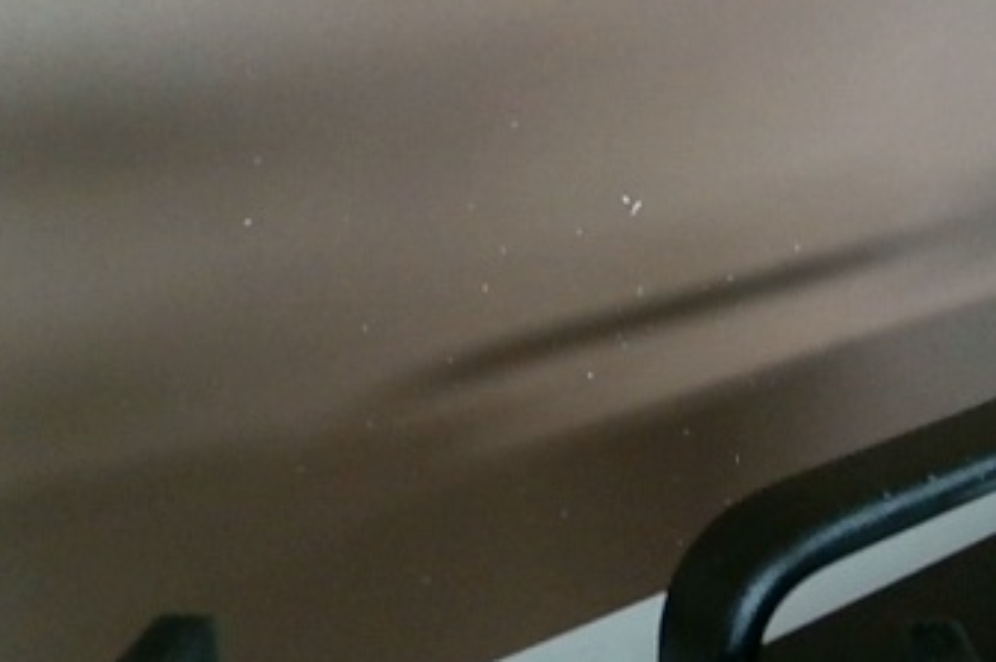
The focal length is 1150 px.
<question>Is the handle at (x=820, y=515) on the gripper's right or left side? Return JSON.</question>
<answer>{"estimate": "right"}</answer>
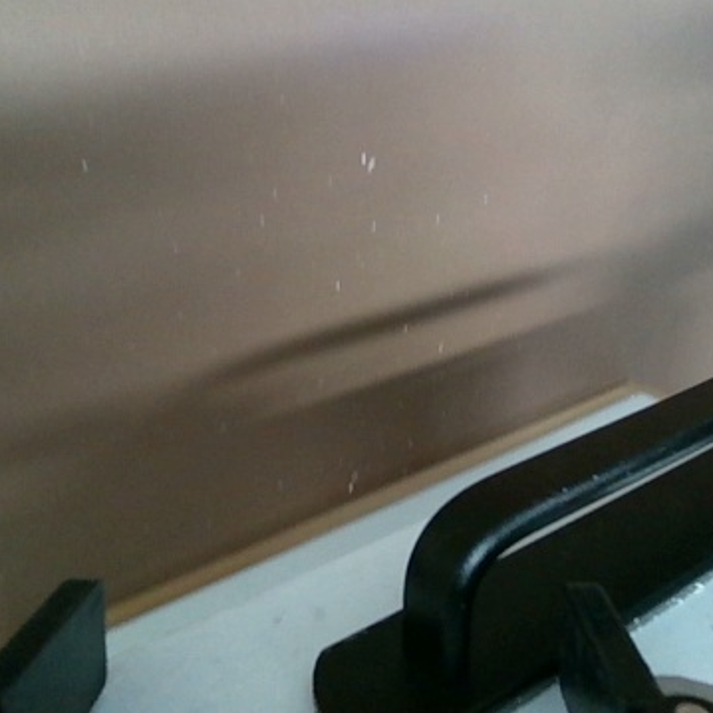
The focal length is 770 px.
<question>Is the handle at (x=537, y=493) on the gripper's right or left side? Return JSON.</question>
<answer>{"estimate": "right"}</answer>
